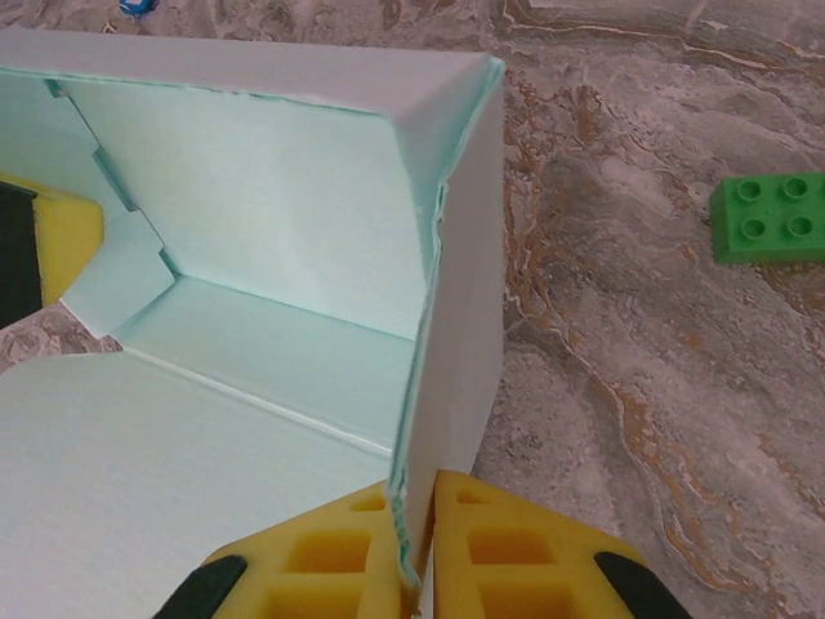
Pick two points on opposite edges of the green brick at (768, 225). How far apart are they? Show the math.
True size ~ 3.4 cm
Edges: (767, 175), (769, 260)
Apparent size = sqrt((769 - 767)**2 + (260 - 175)**2) = 85 px
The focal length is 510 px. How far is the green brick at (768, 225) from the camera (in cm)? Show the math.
Depth = focal length * true size / apparent size = 510 * 3.4 / 85 = 20.4 cm
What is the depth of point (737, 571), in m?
0.194
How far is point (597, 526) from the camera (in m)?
0.209
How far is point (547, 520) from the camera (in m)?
0.073
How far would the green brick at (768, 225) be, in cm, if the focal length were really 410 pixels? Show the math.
Depth = focal length * true size / apparent size = 410 * 3.4 / 85 = 16.4 cm
